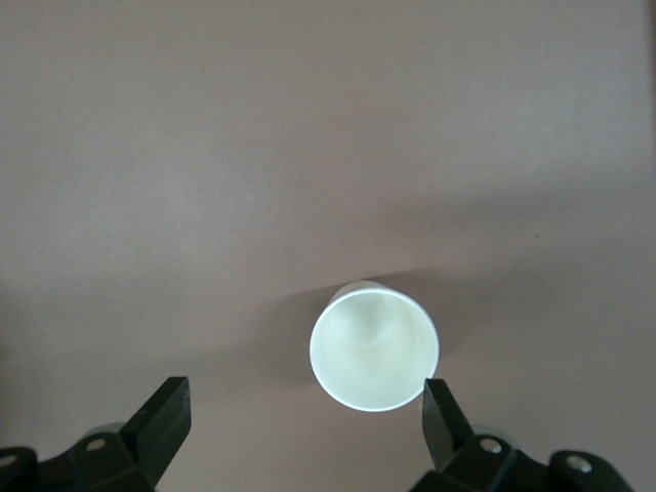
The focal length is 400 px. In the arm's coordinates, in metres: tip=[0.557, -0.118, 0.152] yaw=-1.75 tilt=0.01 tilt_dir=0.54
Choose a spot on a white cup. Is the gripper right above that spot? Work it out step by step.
White cup: pixel (374, 345)
Where the gripper would land: (315, 340)
Error right in the image ≈ 0.043 m
Error up in the image ≈ -0.027 m
Image right, in the arm's axes = (cos(yaw), sin(yaw)) = (cos(-1.75), sin(-1.75)) = (-0.178, -0.984)
Image up, in the arm's axes = (-sin(yaw), cos(yaw)) = (0.984, -0.178)
Move = error right × image right + error up × image up = 0.043 × (-0.178, -0.984) + (-0.027) × (0.984, -0.178) = (-0.034, -0.038) m
Target = tip + move = (0.557, -0.118) + (-0.034, -0.038) = (0.523, -0.156) m
Distance to move = √((-0.034)² + (-0.038)²) = 0.051 m
Lined up (within 0.02 m)? 0.051 ≥ 0.02, so no
